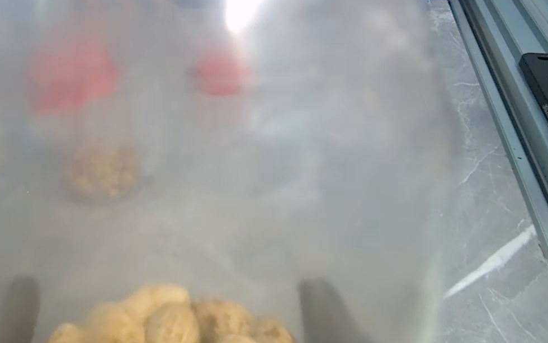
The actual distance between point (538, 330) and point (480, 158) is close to 5.2 in.
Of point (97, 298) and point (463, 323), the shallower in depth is point (97, 298).
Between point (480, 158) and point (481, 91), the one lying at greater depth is point (481, 91).
